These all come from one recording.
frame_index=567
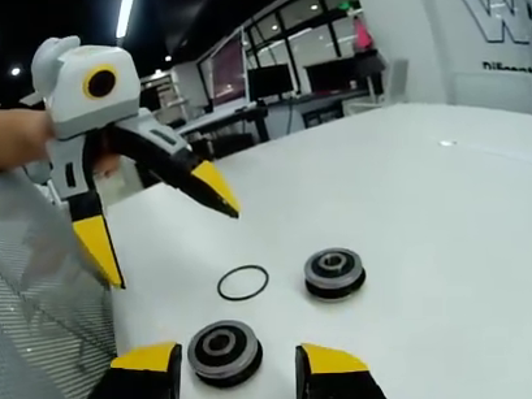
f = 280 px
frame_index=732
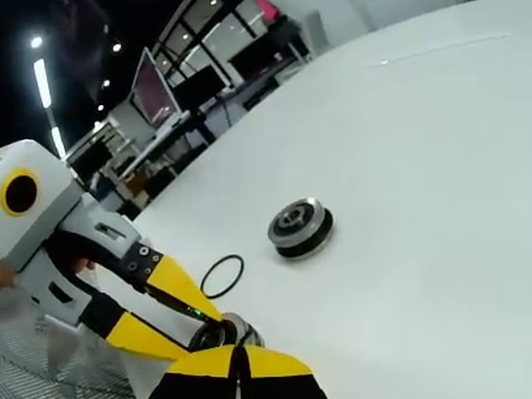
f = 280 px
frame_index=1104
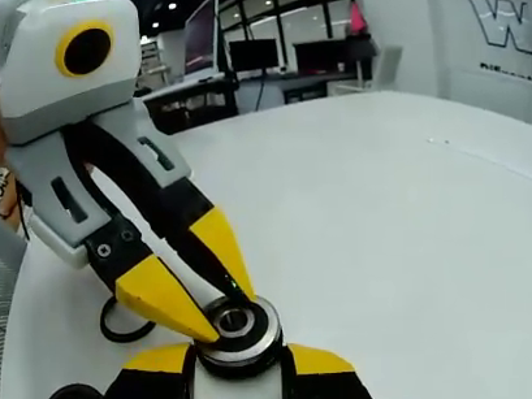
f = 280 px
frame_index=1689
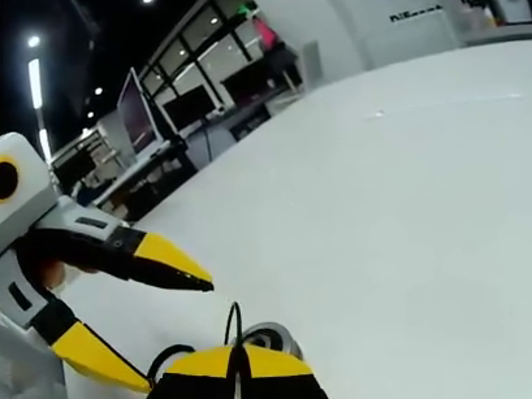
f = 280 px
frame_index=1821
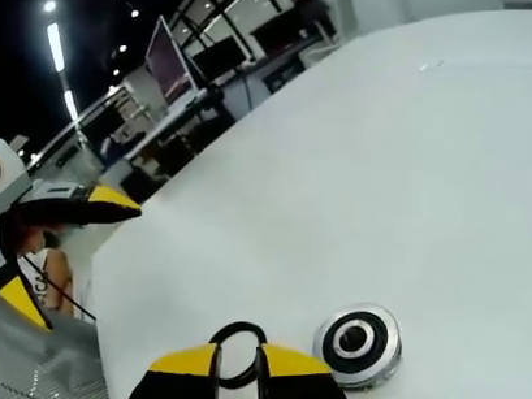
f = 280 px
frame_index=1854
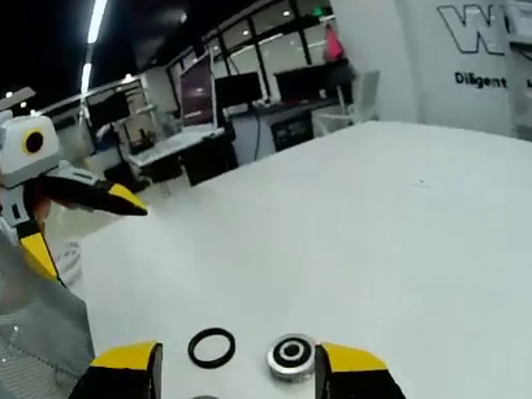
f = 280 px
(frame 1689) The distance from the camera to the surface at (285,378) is seven centimetres.
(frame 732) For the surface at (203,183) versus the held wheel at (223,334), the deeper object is the surface at (203,183).
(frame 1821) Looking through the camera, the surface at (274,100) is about sixty-eight centimetres away.
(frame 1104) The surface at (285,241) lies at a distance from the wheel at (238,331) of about ten centimetres.
